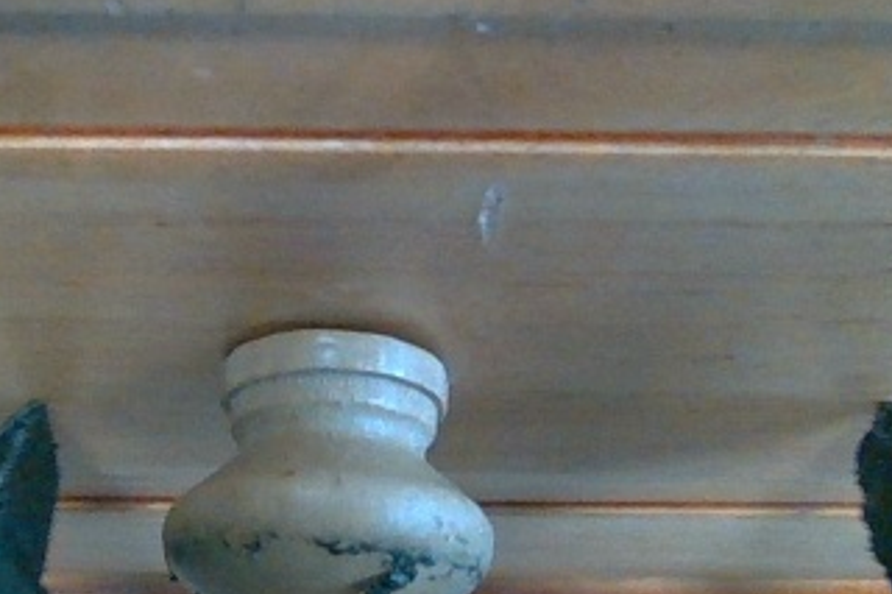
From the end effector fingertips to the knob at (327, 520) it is 29 millimeters.
